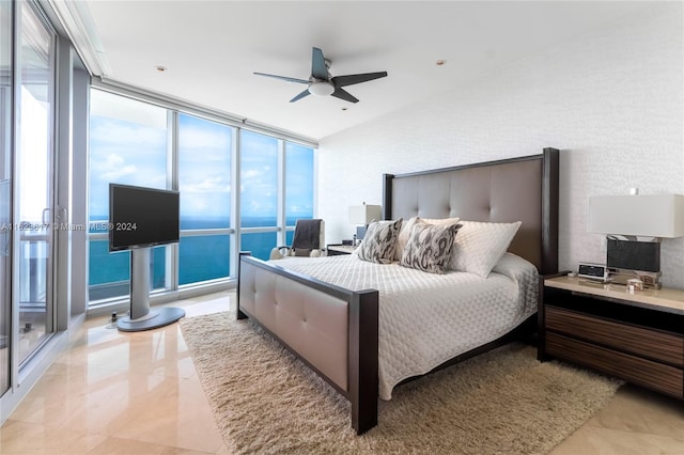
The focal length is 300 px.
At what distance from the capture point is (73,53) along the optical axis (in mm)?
2750

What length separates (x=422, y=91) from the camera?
349 cm

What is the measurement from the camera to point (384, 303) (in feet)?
5.32

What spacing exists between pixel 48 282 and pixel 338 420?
9.02 feet

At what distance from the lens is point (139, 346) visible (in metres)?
2.55

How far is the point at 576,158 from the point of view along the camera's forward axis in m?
2.53

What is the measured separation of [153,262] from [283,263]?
2496mm

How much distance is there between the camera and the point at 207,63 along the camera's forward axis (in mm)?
2887

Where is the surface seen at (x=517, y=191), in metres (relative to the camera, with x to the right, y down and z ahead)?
(1.63, -0.33, 2.78)

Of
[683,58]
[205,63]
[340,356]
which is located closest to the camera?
[340,356]

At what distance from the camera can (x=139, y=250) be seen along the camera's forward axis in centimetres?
315

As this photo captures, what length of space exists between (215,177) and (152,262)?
150cm

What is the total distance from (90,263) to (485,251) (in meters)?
4.15

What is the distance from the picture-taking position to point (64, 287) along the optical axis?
2705 mm

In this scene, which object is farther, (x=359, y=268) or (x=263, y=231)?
(x=263, y=231)

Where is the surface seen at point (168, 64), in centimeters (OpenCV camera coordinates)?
(-169, -158, 292)

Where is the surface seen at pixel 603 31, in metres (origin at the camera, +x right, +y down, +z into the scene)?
(2.07, -1.56, 2.39)

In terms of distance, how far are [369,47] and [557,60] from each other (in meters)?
1.65

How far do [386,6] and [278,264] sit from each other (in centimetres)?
218

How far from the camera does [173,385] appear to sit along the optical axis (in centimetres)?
197

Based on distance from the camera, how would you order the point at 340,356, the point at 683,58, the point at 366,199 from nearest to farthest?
the point at 340,356
the point at 683,58
the point at 366,199

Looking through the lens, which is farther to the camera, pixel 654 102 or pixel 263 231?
pixel 263 231

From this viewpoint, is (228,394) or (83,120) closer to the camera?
(228,394)
